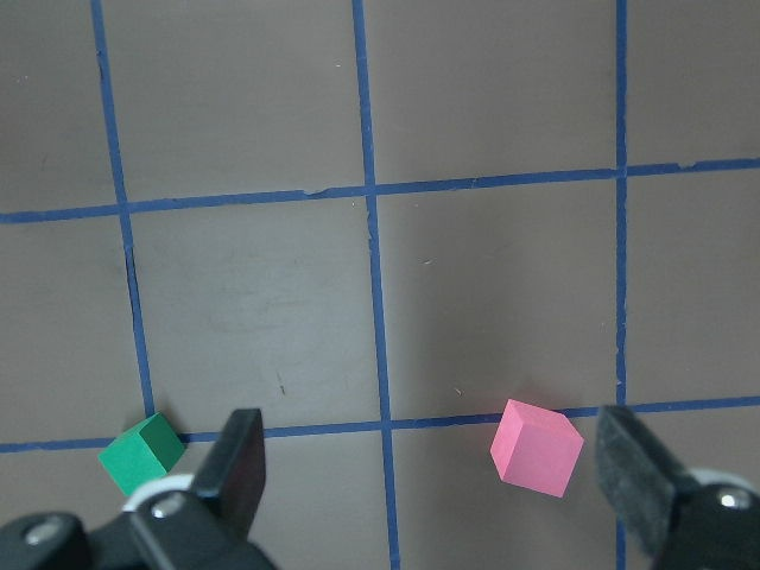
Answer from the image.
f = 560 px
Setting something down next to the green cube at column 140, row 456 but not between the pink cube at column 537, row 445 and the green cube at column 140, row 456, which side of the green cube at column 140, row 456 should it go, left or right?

Left

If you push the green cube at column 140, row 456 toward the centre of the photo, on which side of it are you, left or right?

Left

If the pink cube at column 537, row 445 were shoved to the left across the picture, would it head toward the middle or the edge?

The middle

